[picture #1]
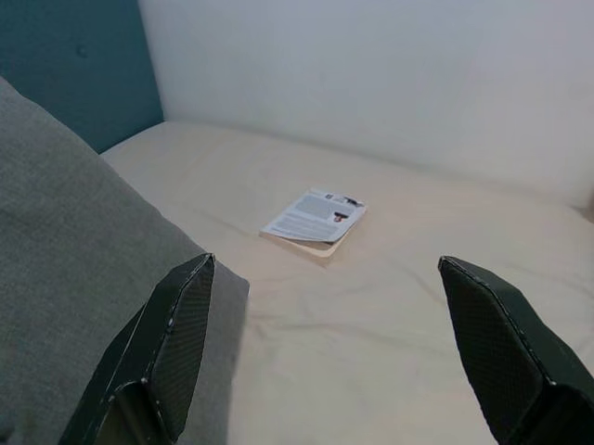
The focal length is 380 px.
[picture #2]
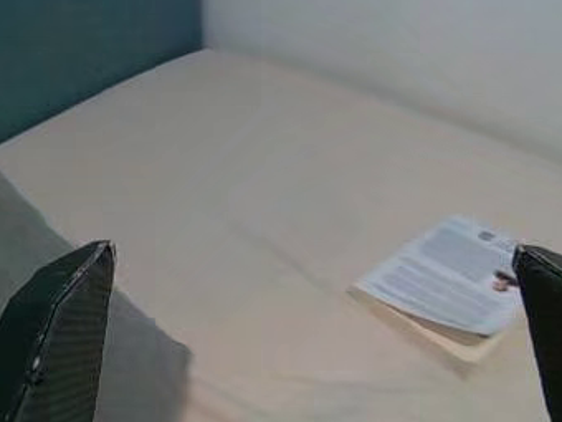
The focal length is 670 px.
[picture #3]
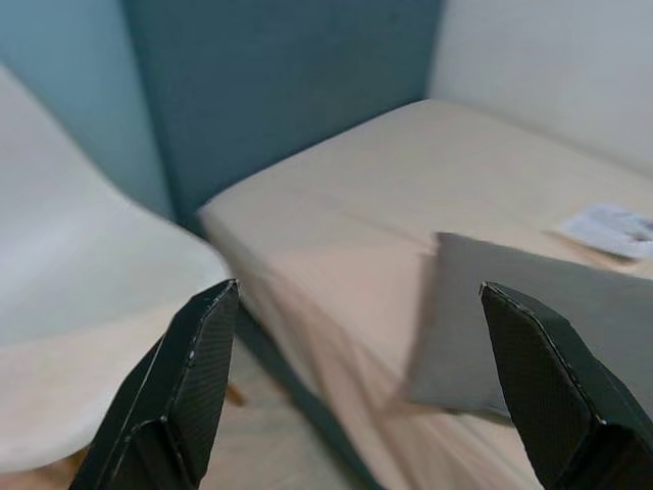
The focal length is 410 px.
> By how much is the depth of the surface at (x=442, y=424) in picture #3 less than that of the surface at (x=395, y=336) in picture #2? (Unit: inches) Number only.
4.2
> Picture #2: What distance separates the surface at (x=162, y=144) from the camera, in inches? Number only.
35.0
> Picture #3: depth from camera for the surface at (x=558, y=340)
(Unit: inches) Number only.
3.2
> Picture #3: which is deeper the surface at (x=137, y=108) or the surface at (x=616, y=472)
surface at (x=137, y=108)
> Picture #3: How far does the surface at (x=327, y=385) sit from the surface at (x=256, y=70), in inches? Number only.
24.7
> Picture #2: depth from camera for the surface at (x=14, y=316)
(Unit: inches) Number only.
3.4
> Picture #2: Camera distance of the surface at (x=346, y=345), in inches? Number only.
24.1
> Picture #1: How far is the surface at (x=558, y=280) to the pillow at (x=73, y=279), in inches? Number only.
27.6
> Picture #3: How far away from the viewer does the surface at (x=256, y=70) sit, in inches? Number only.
33.3
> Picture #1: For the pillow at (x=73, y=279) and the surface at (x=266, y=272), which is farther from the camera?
surface at (x=266, y=272)
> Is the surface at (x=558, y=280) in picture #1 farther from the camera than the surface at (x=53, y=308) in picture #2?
yes
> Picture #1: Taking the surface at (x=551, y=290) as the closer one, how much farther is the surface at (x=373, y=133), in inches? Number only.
12.1
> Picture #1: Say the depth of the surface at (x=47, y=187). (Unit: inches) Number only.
10.2
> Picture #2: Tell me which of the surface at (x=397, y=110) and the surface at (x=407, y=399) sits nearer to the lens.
surface at (x=407, y=399)
